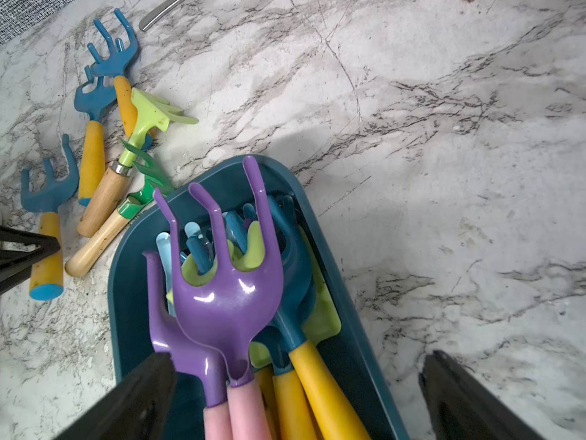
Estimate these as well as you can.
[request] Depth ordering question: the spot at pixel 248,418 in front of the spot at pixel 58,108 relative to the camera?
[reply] Yes.
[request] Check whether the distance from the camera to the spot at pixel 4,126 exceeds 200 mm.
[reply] Yes.
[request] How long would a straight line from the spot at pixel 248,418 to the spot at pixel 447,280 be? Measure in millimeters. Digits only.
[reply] 150
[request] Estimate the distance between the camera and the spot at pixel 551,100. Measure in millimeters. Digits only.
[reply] 184
